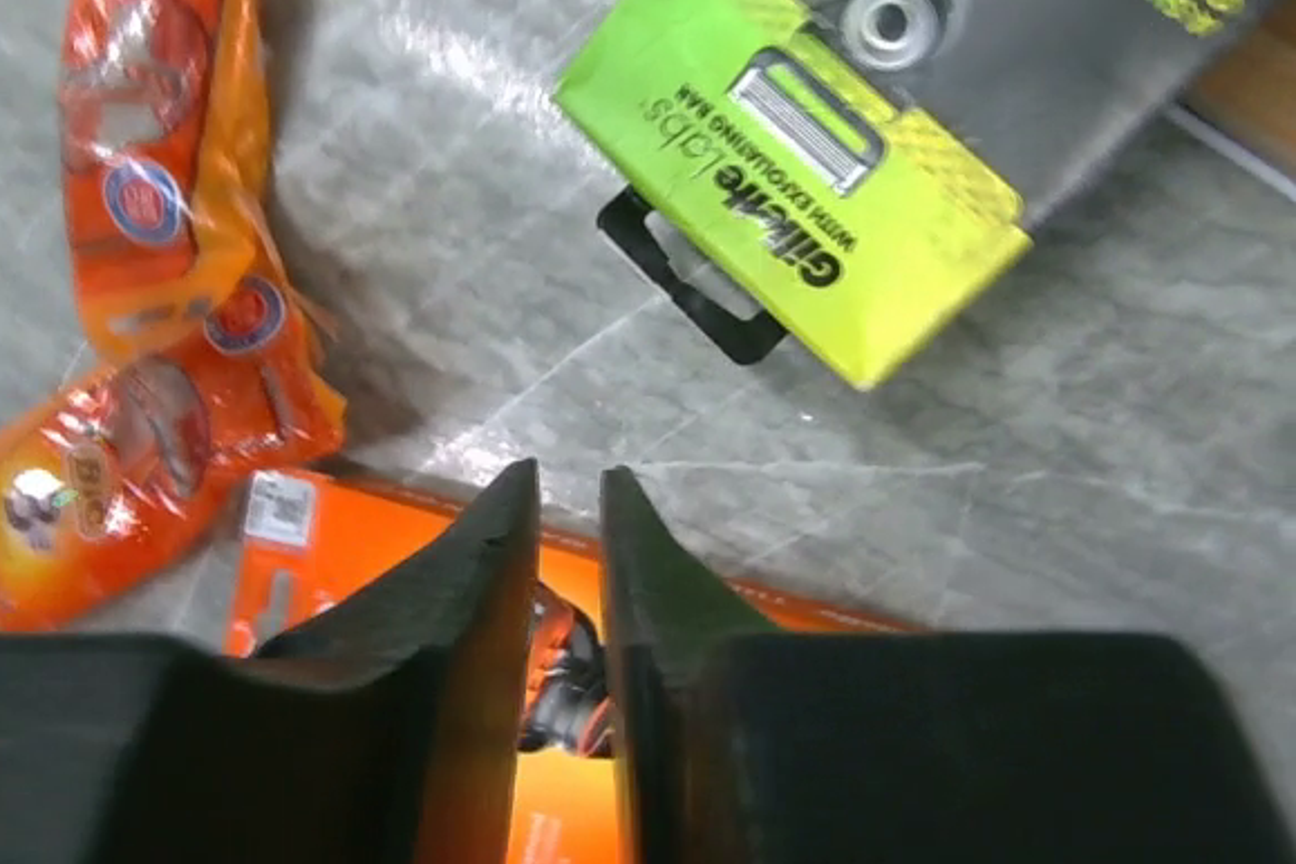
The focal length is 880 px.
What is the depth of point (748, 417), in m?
0.241
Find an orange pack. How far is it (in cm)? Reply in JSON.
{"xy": [164, 83], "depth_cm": 25.4}
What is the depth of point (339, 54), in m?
0.273
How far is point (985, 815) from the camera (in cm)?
2.9
